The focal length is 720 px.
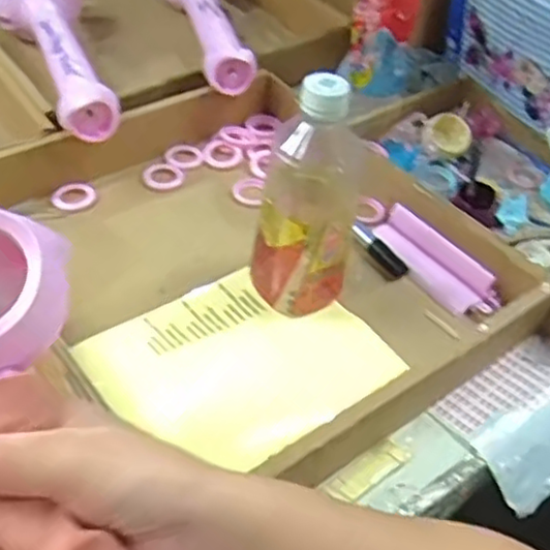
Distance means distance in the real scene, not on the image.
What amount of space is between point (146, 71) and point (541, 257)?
0.47m

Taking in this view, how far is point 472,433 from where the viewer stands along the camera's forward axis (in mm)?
509

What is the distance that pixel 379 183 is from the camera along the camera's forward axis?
65.6 centimetres

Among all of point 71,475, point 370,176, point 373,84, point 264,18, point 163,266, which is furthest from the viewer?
point 264,18

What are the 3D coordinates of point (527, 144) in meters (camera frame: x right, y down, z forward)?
(0.264, -0.136, 0.746)

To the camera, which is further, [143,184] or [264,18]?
[264,18]

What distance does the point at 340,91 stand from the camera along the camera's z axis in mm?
458

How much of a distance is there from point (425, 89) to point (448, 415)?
0.40 metres

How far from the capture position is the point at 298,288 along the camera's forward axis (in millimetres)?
541

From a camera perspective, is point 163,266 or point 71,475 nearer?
point 71,475

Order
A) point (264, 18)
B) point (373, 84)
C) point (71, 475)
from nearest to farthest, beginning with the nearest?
point (71, 475), point (373, 84), point (264, 18)

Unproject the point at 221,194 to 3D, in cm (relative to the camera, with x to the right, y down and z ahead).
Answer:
(-5.0, -7.5, 67.3)

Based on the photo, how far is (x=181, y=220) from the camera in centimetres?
64.2

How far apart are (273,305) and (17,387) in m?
0.29

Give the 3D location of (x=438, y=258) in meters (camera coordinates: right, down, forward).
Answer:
(0.139, -0.014, 0.608)

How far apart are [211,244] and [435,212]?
0.642ft

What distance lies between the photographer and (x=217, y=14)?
0.74 meters

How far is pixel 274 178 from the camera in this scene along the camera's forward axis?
49.8 cm

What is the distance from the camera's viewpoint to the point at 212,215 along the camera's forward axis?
657 millimetres

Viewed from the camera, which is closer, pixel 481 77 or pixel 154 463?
pixel 154 463

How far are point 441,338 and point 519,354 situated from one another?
0.07m

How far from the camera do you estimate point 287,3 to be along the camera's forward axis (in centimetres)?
87.5

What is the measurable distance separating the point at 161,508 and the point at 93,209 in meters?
0.40
